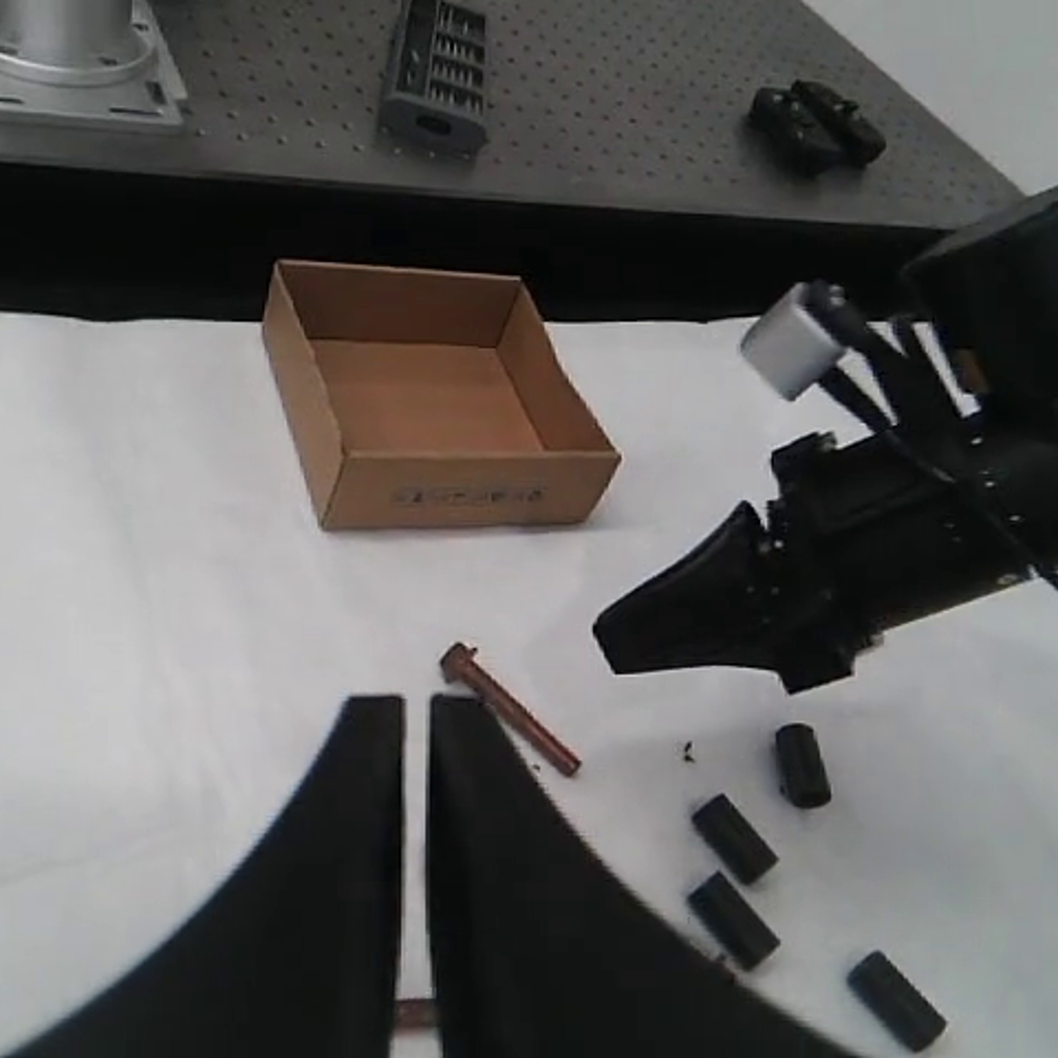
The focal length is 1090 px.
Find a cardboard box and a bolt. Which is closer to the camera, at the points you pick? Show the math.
Cardboard box: pixel (435, 413), depth ≈ 59.2 cm
Bolt: pixel (459, 662), depth ≈ 47.6 cm
Comparison: 47.6 < 59.2
Closer to the camera: bolt
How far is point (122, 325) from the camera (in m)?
0.58
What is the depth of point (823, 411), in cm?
70.5
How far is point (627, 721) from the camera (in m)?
0.49
